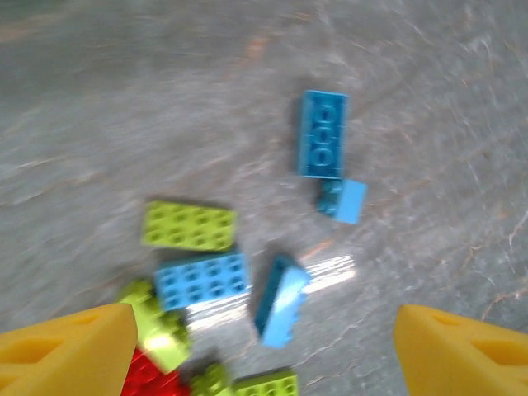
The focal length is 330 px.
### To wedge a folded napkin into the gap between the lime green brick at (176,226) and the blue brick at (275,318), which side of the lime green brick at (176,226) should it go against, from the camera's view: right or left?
right

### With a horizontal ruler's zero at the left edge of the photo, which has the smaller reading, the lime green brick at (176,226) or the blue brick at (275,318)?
the lime green brick

